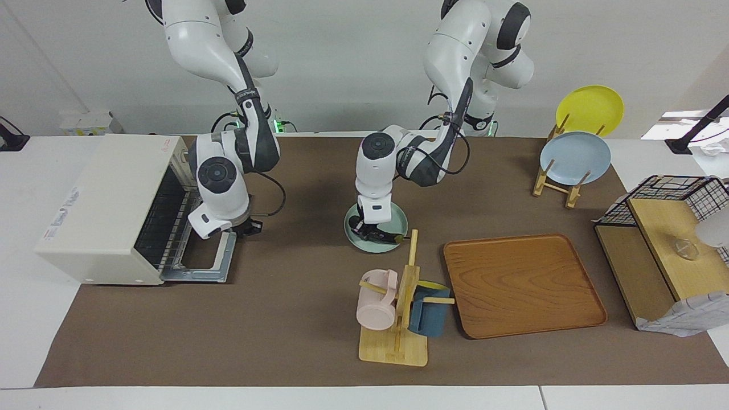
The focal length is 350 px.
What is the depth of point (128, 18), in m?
1.473
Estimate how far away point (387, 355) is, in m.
0.815
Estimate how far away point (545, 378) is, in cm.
79.6
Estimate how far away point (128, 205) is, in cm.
81.1
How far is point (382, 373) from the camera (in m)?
0.800
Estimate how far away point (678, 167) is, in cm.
120.7
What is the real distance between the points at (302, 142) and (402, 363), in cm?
78.2
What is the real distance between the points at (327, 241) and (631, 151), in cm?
112.0
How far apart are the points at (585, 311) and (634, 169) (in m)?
0.607
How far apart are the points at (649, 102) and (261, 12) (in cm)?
210.4
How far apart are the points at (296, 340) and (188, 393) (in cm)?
25.0
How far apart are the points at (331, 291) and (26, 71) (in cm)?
187.4
